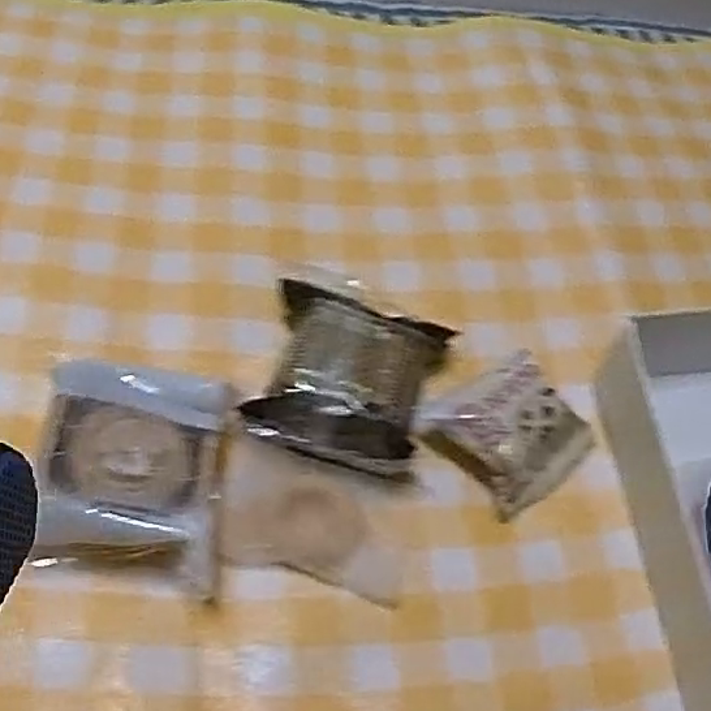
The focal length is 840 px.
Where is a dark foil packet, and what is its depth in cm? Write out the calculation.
Position in the image: (349, 376)
Endpoints: (280, 357), (419, 402)
Span in the image = sqrt((419 - 280)^2 + (402 - 357)^2) = 146 px
Physical span ≈ 6.3 cm
Distance from the camera = focal length * physical span / span in the image = 840 * 6.3 / 146 = 36.2 cm
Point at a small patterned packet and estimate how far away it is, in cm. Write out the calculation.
Position in the image: (509, 429)
Endpoints: (463, 384), (554, 488)
Span in the image = sqrt((554 - 463)^2 + (488 - 384)^2) = 138 px
Physical span ≈ 6.3 cm
Distance from the camera = focal length * physical span / span in the image = 840 * 6.3 / 138 = 38.3 cm
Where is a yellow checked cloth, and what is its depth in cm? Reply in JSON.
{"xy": [160, 147], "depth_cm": 46.5}
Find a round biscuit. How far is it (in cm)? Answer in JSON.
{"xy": [128, 468], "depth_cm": 30.4}
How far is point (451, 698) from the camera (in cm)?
28.6
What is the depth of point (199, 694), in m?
0.269
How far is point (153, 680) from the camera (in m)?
0.269
